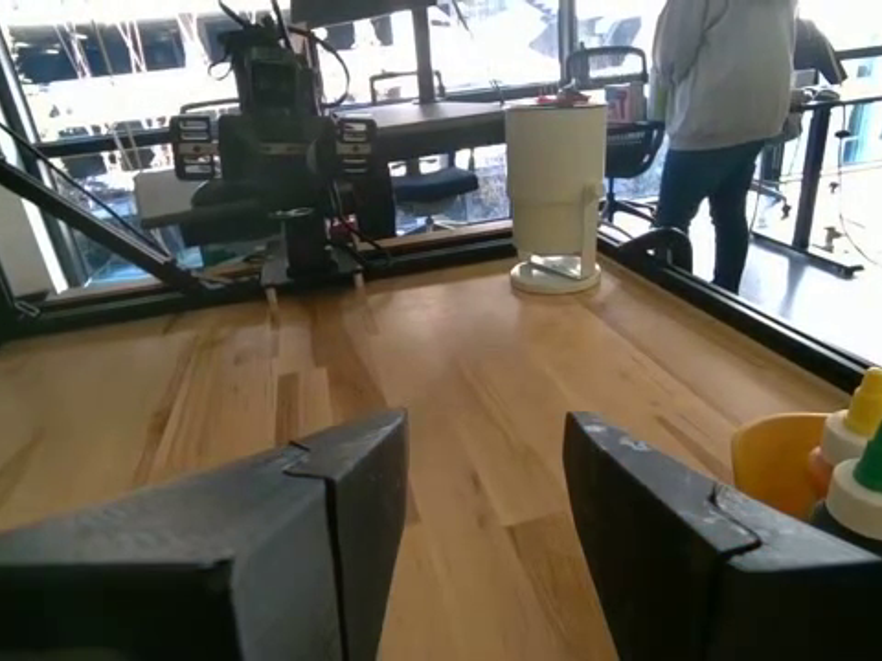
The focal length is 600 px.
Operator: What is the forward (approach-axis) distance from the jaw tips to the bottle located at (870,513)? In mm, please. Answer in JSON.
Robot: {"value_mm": 61}
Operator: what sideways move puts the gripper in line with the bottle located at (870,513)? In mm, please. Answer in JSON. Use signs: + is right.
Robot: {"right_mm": 127}
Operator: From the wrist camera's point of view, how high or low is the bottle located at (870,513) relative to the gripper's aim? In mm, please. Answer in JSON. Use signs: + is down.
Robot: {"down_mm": 65}
